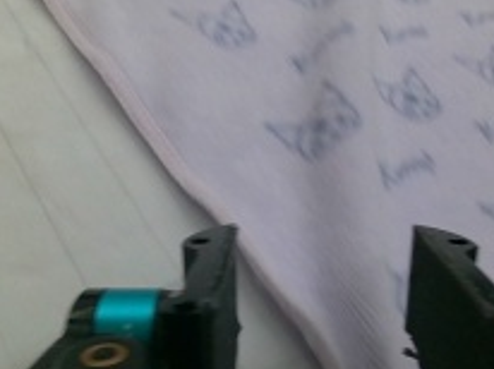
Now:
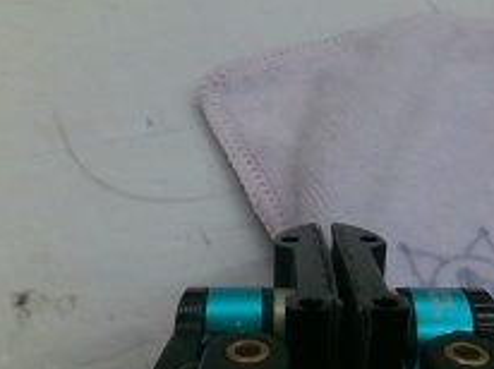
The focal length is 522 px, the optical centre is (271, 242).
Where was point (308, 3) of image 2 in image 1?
out of view
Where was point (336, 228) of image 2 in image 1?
on the gripper
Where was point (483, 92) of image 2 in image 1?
out of view
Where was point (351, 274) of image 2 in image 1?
on the gripper
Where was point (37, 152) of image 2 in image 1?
out of view
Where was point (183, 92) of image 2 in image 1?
out of view
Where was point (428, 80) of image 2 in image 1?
out of view
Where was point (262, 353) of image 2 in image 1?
on the gripper
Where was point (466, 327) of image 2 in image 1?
on the gripper
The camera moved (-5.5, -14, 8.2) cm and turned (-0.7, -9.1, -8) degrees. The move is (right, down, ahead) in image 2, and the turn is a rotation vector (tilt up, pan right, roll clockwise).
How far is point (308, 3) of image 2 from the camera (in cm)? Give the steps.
Match in image 1: out of view, so can't triangulate
Estimated depth: about 18.7 cm
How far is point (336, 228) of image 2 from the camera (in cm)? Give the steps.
Match in image 1: it moves with the camera, so can't triangulate
Estimated depth: about 10.4 cm
